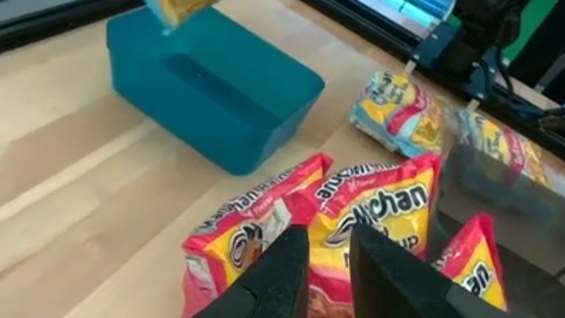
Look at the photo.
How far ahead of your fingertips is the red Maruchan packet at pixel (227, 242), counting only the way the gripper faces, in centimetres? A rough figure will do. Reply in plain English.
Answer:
In the gripper's forward direction, the gap from the tips to the red Maruchan packet at pixel (227, 242) measures 12 centimetres.
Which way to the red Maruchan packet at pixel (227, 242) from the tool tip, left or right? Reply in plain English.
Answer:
In this image, the red Maruchan packet at pixel (227, 242) sits on the gripper's left.
